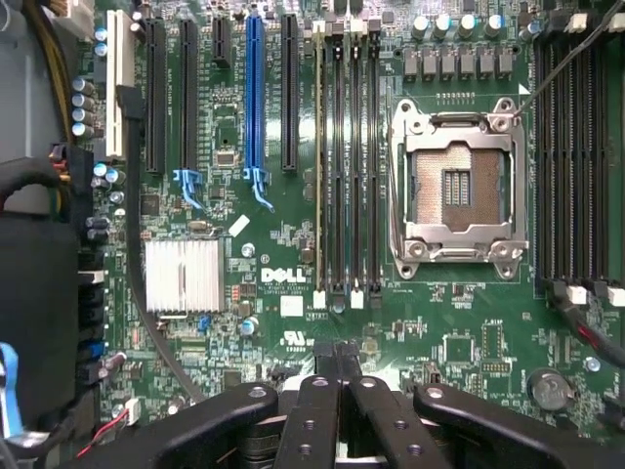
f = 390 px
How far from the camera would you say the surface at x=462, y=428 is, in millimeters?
~93 mm

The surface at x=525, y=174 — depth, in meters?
~0.216 m

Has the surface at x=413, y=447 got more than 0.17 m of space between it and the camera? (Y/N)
N

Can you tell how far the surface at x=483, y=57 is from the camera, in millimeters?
~213 mm

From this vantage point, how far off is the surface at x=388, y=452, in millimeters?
~75 mm

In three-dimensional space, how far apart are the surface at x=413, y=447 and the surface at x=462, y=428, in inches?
~1.0 in

